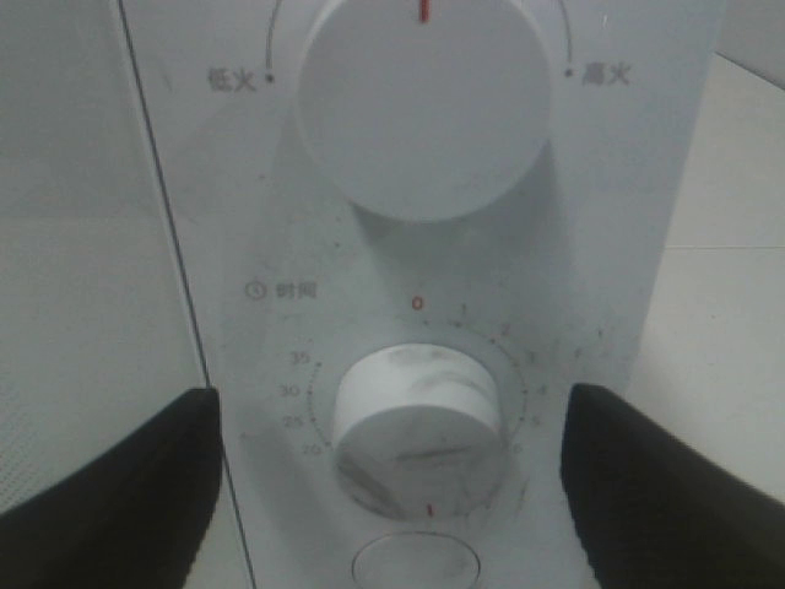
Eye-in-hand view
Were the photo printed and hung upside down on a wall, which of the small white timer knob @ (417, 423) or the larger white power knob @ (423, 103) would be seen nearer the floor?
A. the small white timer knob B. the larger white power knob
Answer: B
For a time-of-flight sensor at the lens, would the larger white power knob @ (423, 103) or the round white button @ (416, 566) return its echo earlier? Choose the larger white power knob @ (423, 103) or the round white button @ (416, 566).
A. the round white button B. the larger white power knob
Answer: B
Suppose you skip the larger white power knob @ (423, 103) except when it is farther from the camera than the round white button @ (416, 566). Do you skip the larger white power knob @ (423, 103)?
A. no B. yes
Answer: B
